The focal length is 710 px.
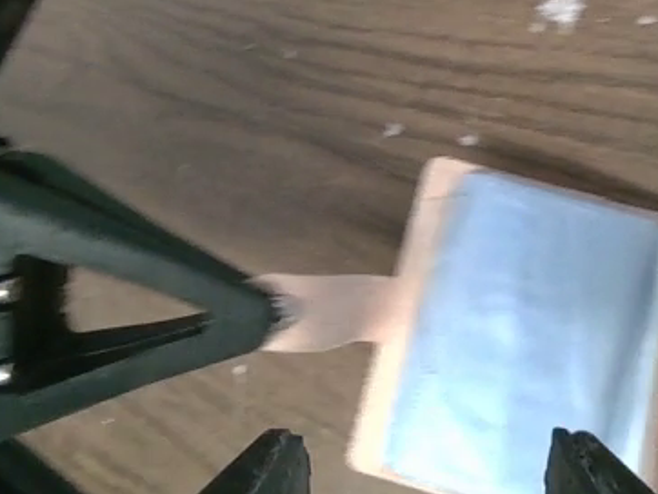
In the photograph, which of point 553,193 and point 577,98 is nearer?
point 553,193

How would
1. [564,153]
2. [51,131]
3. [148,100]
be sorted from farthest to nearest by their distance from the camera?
[51,131]
[148,100]
[564,153]

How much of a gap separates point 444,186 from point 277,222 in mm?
100

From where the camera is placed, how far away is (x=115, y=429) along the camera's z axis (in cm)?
33.3

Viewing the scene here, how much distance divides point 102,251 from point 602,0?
183 mm

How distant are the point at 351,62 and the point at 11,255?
16.7 centimetres

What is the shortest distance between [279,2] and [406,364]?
187 millimetres

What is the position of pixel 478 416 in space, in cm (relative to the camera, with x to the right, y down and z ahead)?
(4.5, 5.0, 20.8)

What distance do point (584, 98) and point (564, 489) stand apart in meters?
0.179

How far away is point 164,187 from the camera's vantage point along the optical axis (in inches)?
13.49

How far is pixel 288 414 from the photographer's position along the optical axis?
28.2cm

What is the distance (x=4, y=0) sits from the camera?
174 mm

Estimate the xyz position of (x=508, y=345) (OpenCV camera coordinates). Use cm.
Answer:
(5.3, 2.9, 20.7)

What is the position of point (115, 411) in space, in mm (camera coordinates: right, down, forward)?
(-95, 74, 335)

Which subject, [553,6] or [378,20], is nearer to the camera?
[553,6]

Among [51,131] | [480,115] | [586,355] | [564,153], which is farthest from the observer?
[51,131]

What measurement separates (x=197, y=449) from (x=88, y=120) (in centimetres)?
18.4

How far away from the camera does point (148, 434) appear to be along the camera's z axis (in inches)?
12.66

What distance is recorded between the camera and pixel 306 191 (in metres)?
0.295

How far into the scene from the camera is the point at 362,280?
0.215 m

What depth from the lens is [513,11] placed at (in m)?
0.254

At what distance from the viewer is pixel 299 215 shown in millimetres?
295

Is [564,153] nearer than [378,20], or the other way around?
[564,153]
